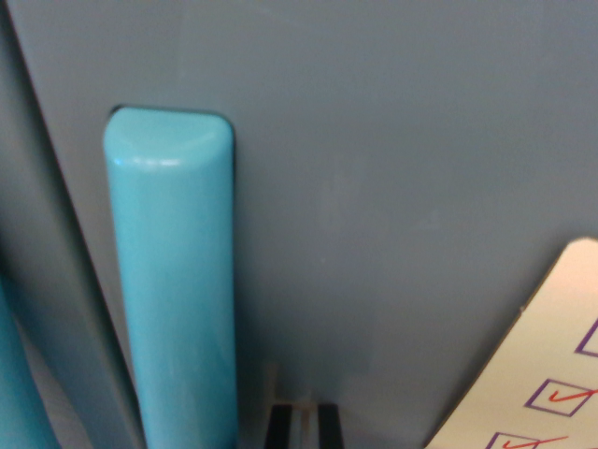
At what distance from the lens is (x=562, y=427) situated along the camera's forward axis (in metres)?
0.143

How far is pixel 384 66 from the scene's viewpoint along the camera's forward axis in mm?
89

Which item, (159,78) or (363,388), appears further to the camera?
(363,388)

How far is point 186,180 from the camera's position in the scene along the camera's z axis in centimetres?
9.2

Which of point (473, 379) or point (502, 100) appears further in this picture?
point (473, 379)

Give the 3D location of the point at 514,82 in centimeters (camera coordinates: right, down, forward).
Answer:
(3.3, -2.3, 8.9)

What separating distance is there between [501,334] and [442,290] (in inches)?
0.75

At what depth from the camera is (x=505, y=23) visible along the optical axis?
3.28 inches

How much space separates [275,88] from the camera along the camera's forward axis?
0.301ft

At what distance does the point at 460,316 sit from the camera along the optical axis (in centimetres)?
12.1

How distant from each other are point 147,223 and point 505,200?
0.204 feet

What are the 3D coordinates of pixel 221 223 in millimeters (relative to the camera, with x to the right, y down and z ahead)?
(-14, -1, 100)

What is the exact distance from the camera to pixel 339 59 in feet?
0.290

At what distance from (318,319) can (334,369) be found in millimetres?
18

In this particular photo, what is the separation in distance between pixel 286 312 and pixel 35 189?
0.056 m

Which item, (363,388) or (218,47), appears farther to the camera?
(363,388)

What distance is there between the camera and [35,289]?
0.124 meters

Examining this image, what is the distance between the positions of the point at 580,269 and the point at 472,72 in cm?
4.7

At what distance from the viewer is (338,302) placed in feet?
0.399

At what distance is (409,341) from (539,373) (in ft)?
0.100

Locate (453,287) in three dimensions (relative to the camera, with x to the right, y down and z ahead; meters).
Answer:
(0.031, 0.012, 0.116)
